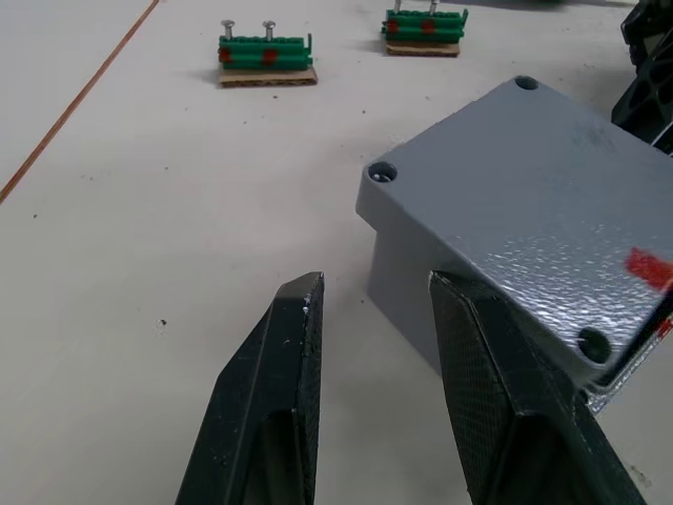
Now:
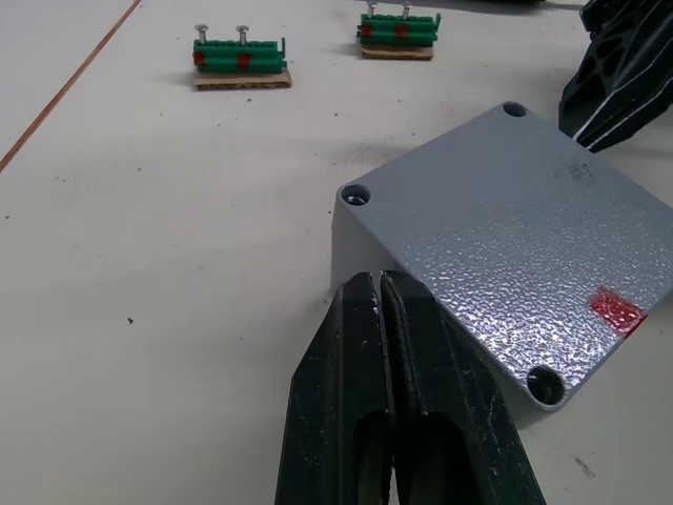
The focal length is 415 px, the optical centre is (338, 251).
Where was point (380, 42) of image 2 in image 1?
[405, 38]
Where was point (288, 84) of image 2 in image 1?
[314, 81]
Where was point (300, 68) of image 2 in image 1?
[325, 65]
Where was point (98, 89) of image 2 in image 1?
[122, 87]
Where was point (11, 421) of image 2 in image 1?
[45, 423]
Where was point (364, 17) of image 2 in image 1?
[390, 13]
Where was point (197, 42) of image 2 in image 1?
[222, 38]
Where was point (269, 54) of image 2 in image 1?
[295, 50]
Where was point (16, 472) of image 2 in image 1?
[52, 477]
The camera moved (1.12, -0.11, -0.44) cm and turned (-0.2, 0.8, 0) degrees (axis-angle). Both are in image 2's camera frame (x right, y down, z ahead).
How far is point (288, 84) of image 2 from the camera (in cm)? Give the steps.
In image 1: (314, 81)
Lens distortion: small
Without the rotation = (314, 81) rotated by (0.2, -0.8, 0) degrees = (308, 79)
Disparity in x = 308 - 288 = 20 px
Pixels from centre = 308 - 338 = -30 px
Depth = (focal length * move right - pixels from centre * move ahead) / disparity = (415 * 1.12 - (-30) * (-0.44)) / 20 = (464.8 - 13.2) / 20 = 451.6 / 20 = 22.6 cm
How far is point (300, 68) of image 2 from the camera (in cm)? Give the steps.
In image 1: (325, 65)
Lens distortion: small
Without the rotation = (325, 65) rotated by (0.2, -0.8, 0) degrees = (319, 63)
Disparity in x = 319 - 300 = 19 px
Pixels from centre = 319 - 338 = -19 px
Depth = (focal length * move right - pixels from centre * move ahead) / disparity = (415 * 1.12 - (-19) * (-0.44)) / 19 = (464.8 - 8.36) / 19 = 456.44 / 19 = 24.0 cm
